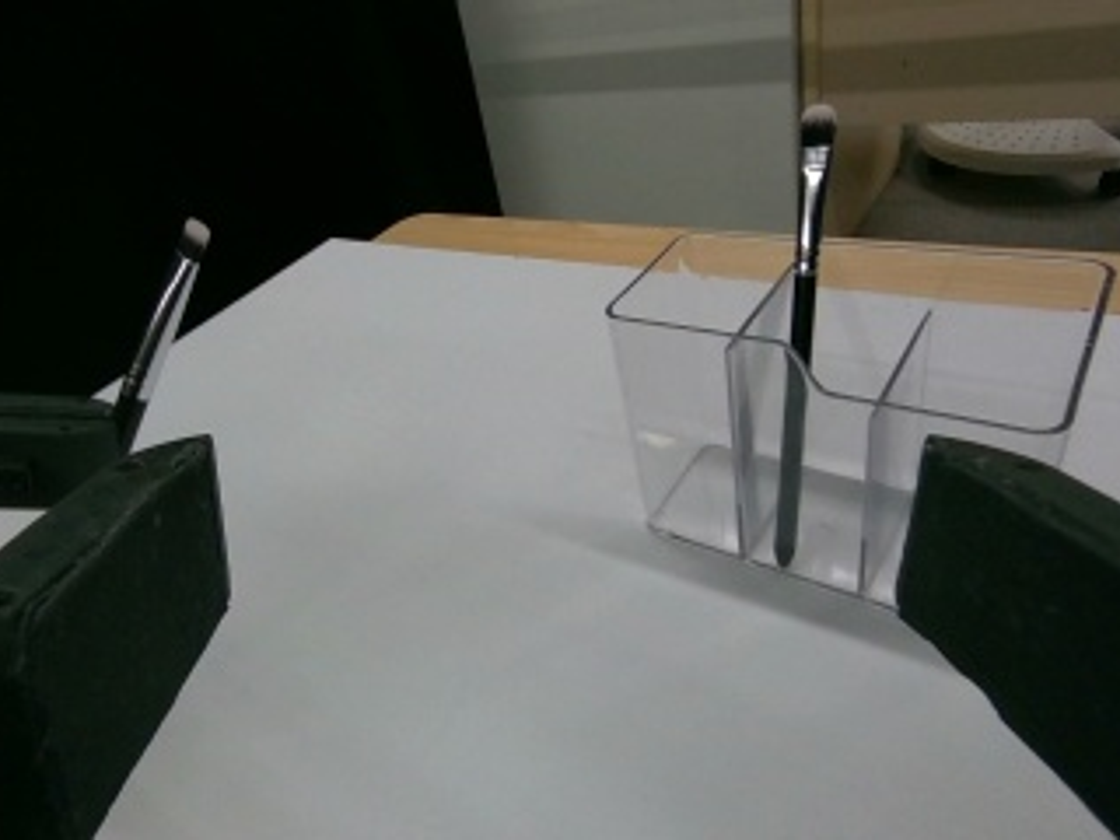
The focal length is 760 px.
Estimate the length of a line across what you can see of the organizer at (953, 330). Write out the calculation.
Real size ≈ 12.3 cm
Edge pixels: (628, 404), (1064, 436)
Size in pixels = √((1064 − 628)² + (436 − 404)²) = 437 px
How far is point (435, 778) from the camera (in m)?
0.24
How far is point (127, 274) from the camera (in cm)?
133.1
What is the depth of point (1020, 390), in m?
0.24
